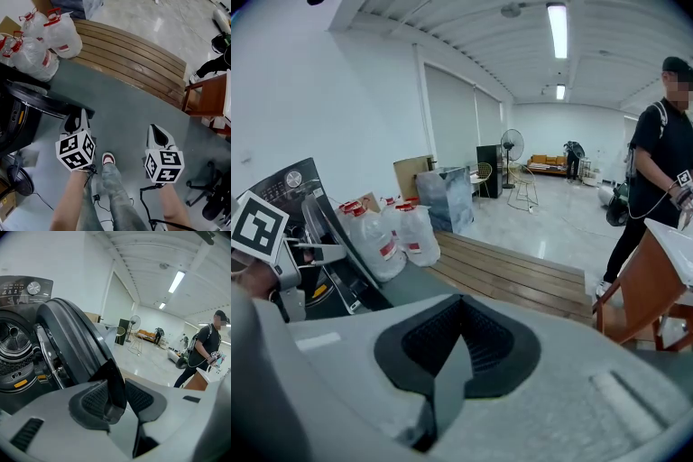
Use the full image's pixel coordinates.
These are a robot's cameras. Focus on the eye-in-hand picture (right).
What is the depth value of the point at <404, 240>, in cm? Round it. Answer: Approximately 95 cm.
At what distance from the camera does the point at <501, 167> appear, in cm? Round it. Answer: I'd estimate 257 cm.
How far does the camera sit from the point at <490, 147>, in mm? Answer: About 2225 mm.
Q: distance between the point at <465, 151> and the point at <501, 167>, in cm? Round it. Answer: Just about 81 cm.
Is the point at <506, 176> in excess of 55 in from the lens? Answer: Yes.
